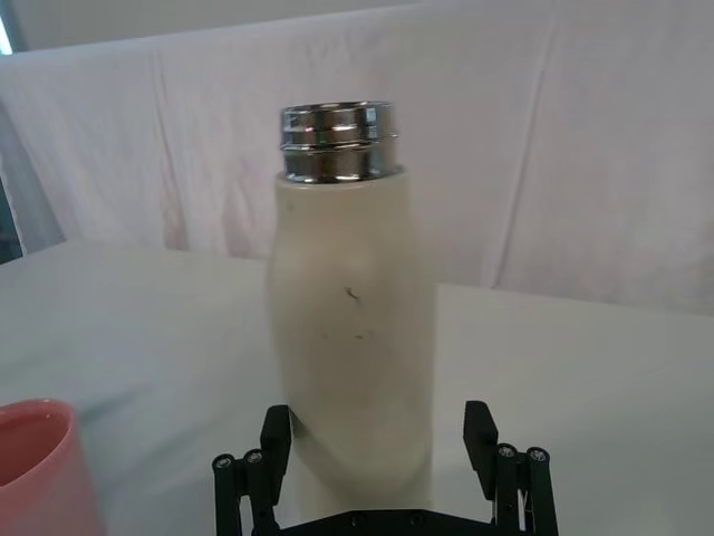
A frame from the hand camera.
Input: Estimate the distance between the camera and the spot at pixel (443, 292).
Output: ~51.9 centimeters.
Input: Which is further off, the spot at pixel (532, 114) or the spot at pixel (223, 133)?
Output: The spot at pixel (223, 133).
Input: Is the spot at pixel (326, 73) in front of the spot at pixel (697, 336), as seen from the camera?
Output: No.
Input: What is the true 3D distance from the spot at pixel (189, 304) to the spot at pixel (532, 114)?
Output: ~44.1 centimeters.
